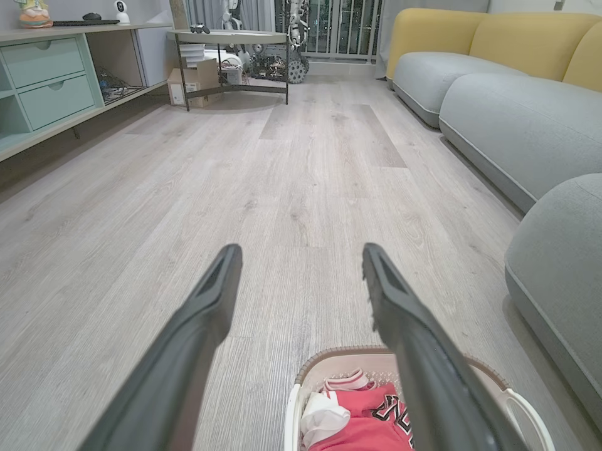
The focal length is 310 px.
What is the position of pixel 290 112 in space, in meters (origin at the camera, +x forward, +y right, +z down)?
(2.102, -0.080, -0.789)

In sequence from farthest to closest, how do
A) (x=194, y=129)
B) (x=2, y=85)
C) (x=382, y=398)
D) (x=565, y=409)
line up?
(x=194, y=129) > (x=2, y=85) > (x=565, y=409) > (x=382, y=398)

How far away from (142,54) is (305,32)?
72.91 inches

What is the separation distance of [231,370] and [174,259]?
378 millimetres

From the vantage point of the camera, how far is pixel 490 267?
2.716 ft

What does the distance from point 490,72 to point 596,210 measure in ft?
4.83

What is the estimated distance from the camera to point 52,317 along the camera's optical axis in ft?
2.23

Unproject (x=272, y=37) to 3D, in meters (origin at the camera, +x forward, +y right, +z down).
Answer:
(2.019, -0.197, -1.278)

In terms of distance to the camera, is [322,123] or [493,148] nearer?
[493,148]

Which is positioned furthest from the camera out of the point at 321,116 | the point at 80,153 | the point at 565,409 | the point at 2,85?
the point at 321,116

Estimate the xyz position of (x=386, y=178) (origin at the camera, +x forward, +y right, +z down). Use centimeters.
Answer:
(126.9, 35.7, -19.8)

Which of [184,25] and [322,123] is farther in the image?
[184,25]

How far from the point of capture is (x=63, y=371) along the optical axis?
0.58 metres

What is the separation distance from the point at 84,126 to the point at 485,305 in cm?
216.7

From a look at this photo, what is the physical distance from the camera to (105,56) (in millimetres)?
1771

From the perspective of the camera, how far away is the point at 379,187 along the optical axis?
1209mm

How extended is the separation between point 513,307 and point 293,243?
0.58m

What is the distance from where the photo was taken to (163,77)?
2.03m

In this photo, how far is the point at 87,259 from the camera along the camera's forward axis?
83.8 centimetres

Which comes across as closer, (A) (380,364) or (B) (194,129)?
(A) (380,364)

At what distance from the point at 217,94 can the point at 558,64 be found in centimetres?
229.7

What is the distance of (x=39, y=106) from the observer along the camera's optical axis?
112.9 centimetres

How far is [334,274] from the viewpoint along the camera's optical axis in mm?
798
